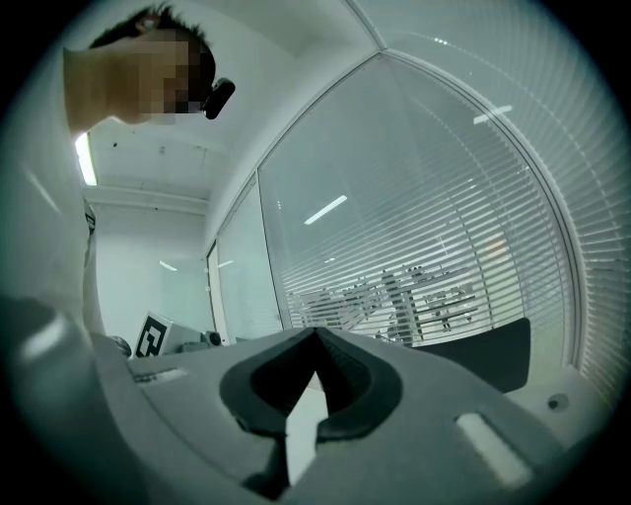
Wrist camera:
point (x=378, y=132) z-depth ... 19.2 inches
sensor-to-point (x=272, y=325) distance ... 34.7 inches
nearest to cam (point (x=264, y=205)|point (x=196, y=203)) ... point (x=264, y=205)
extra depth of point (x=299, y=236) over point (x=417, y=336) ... 14.6 inches
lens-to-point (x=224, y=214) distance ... 61.9 inches
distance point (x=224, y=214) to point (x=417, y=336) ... 78.2 inches
